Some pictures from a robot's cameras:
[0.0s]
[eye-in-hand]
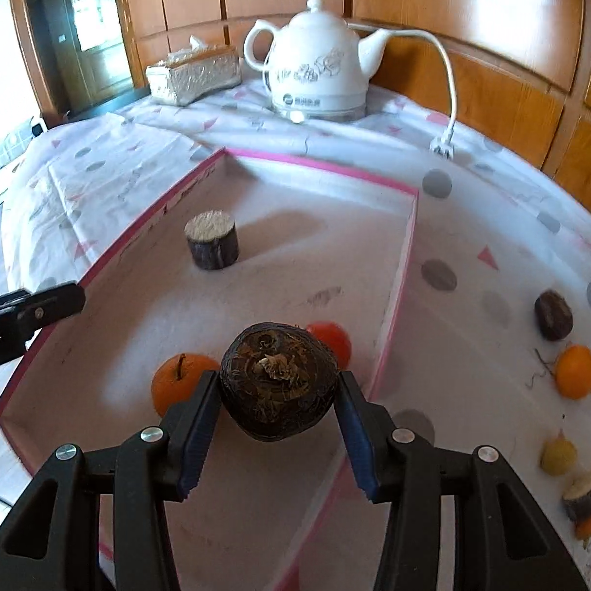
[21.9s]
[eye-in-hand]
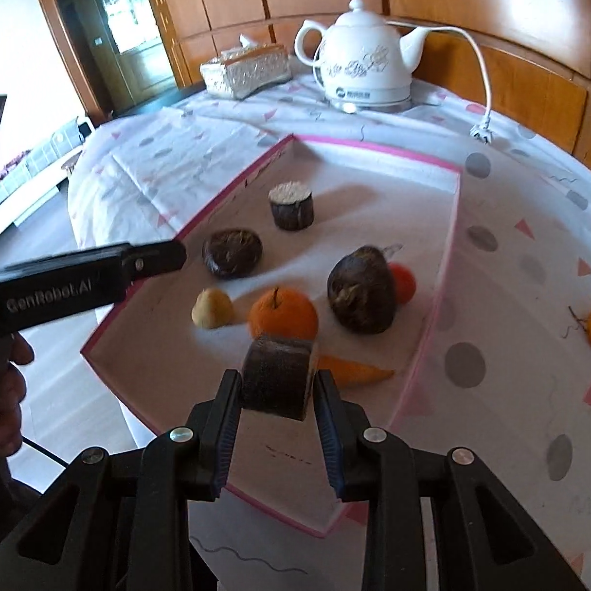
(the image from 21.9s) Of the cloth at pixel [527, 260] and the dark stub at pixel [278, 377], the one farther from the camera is the cloth.
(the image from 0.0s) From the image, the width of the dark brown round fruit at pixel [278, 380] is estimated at 4.4 centimetres.
